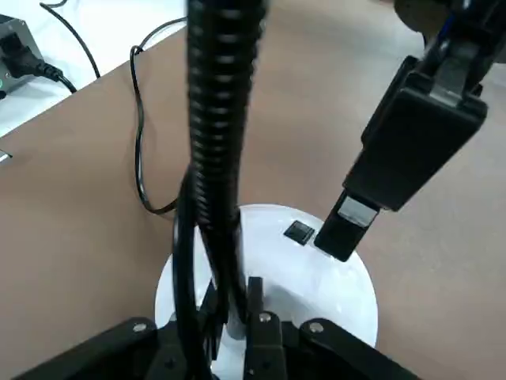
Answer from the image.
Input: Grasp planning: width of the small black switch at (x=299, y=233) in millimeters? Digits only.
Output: 17
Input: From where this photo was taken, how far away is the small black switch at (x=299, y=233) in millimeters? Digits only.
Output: 227
